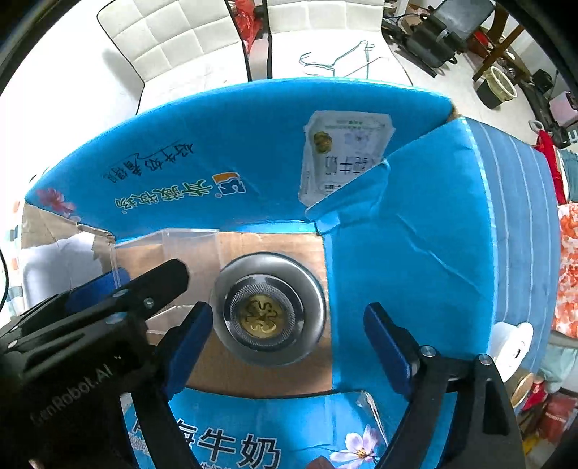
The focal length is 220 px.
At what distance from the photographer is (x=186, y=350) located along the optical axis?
78 mm

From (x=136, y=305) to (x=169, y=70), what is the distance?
2.815 ft

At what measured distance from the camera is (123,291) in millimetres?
77

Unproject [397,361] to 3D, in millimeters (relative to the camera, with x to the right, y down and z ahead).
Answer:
(43, 46, 70)

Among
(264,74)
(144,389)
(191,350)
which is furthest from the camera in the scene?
(264,74)

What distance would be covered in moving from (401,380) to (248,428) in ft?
0.521

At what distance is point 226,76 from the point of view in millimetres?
497

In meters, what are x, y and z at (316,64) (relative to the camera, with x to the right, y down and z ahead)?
(0.085, -0.502, 0.468)

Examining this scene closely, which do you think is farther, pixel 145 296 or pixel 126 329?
pixel 145 296

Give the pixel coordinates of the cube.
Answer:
[170,249]

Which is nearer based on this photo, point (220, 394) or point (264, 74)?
point (220, 394)

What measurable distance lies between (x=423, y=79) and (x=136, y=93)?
1164 millimetres

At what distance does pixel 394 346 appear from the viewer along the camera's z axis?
0.075 m

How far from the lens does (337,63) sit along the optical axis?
1.519ft

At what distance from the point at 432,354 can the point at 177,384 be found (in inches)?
3.88

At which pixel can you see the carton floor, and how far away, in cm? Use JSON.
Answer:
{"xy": [253, 379], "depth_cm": 17.7}

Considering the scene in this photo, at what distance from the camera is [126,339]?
0.063m

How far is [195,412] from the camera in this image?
0.158 m

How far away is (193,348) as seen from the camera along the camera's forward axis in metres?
0.085
